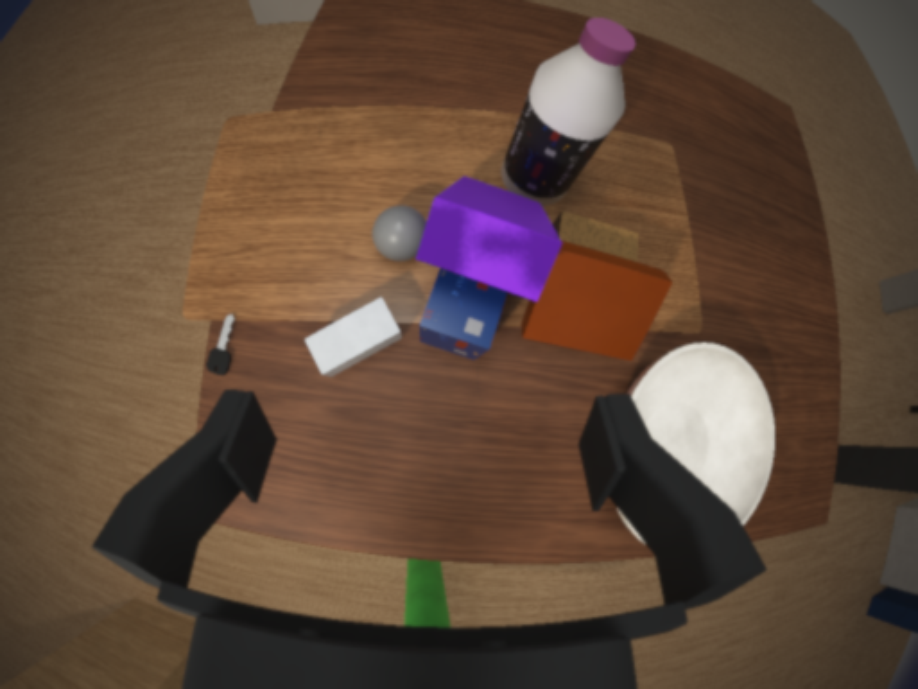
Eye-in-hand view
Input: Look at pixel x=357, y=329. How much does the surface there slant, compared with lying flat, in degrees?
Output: 0 degrees
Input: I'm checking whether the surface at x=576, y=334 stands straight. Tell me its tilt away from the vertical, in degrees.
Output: 44 degrees
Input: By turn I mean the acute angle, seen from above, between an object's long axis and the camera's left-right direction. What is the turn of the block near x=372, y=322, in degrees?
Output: 29 degrees
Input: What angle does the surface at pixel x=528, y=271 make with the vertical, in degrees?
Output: 53 degrees
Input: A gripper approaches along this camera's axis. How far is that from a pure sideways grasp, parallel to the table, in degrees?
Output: 81 degrees
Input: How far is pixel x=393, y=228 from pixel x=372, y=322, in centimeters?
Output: 6.7 cm
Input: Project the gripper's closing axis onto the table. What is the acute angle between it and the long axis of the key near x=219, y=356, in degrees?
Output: 76 degrees
